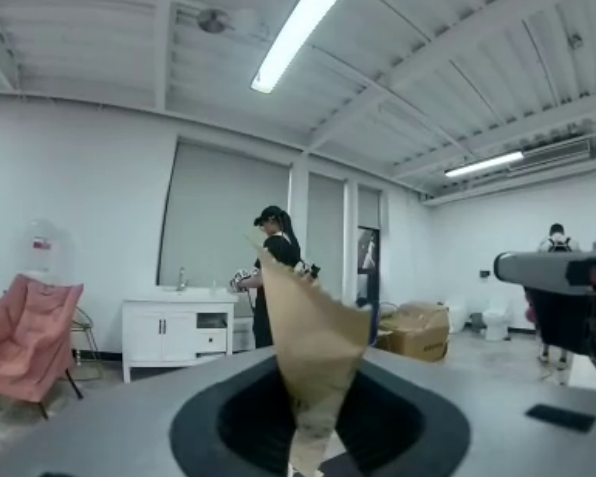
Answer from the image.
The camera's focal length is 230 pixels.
Would the spot at pixel (208, 344) be farther from the viewpoint than the spot at pixel (160, 152)?
Answer: No
Please report the distance between the lens and the spot at pixel (497, 285). No need to be exact. Write numbers in words.
Answer: Three hundred thirty-one centimetres
So how far away from us is the spot at pixel (133, 264) in this picture? No need to be exact. Write numbers in words.
Answer: Two hundred twenty-two centimetres
